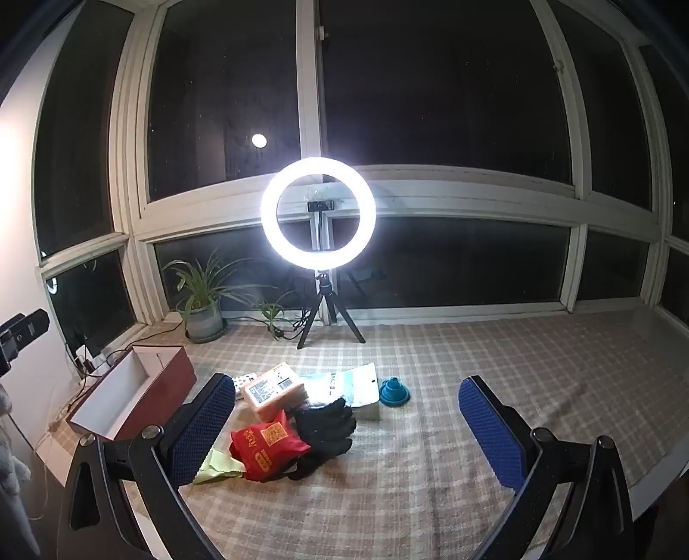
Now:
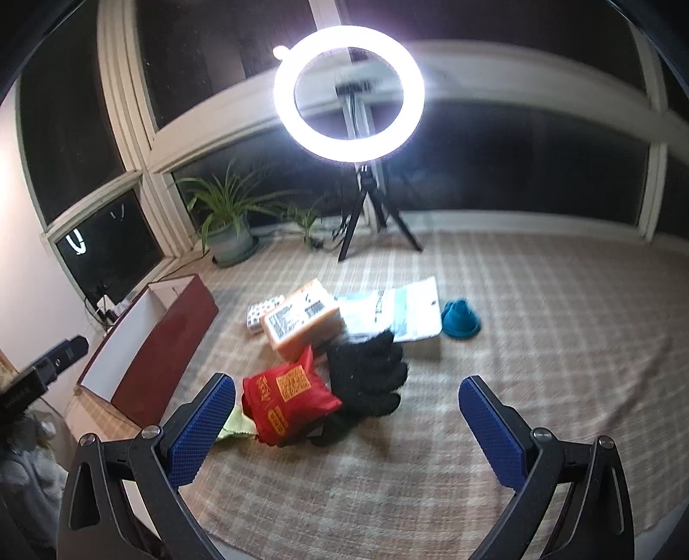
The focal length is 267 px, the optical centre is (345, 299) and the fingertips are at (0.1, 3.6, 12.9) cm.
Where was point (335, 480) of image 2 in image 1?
[308, 503]
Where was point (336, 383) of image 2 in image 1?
[304, 435]
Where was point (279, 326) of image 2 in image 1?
[258, 395]
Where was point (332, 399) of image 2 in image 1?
[303, 444]
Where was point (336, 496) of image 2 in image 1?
[311, 514]
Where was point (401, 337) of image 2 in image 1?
[350, 405]
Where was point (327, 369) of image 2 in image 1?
[295, 428]
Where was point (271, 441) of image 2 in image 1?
[256, 478]
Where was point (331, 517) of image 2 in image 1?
[309, 529]
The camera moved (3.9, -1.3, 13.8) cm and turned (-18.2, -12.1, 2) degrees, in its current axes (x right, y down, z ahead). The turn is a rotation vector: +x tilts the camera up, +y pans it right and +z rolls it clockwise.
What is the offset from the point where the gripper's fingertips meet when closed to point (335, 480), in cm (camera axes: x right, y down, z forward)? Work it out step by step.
Same point in image 1: (308, 503)
Lens distortion: too large to triangulate
Estimated depth ≈ 24.2 cm
Right of the camera ≈ -1.1 cm
Down from the camera ≈ 19.8 cm
Offset = (right, down, depth) - fingertips = (-1.1, 19.8, 24.2) - (0.1, 3.6, 12.9) = (-1.2, 16.2, 11.3) cm
Between the fingers? no
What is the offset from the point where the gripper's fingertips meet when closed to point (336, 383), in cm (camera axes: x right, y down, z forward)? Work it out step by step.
Same point in image 1: (304, 435)
Lens distortion: too large to triangulate
Estimated depth ≈ 31.5 cm
Right of the camera ≈ -1.1 cm
Down from the camera ≈ 10.2 cm
Offset = (right, down, depth) - fingertips = (-1.1, 10.2, 31.5) - (0.1, 3.6, 12.9) = (-1.2, 6.6, 18.6) cm
Between the fingers? no
